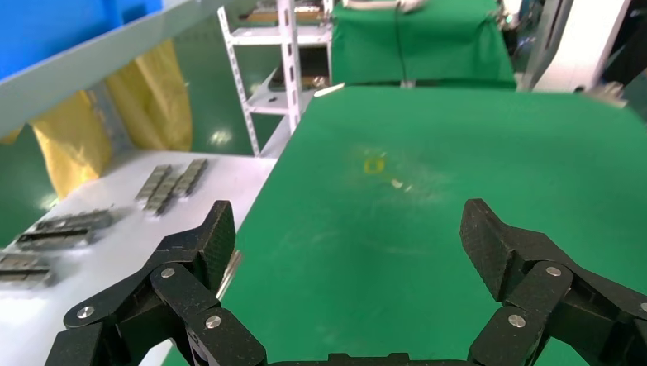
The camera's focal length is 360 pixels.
So how far away from us is the point at 389,301 in this picture in centimeters? Just the number. -> 38.0
Work out how far the point at 120,216 is from the point at 131,89. Measure in centimeters. Just the number. -> 31.0
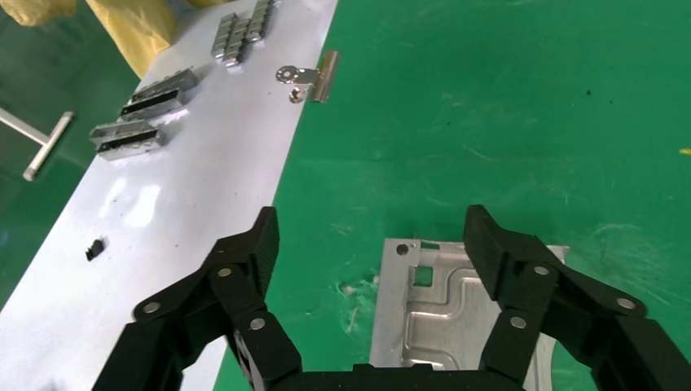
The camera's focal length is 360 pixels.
So how far away from us is the point at 536,69 in this picture in centimeters? Just the number. -> 30.1
Work out how far the point at 588,152 is from the point at 160,140. Measure in centimeters. Just the number. -> 60.2
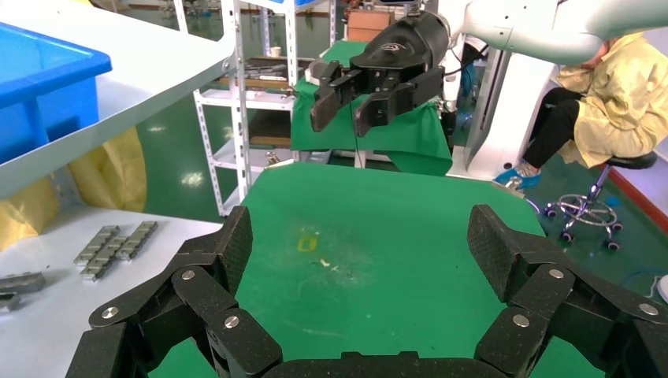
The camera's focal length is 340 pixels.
So how far away from us is the point at 432,233 in this picture in centimeters? Just the number. -> 64.6
Work out how far the point at 432,233 is from the point at 192,213. Measure in centimeters. Just the number. -> 171.5
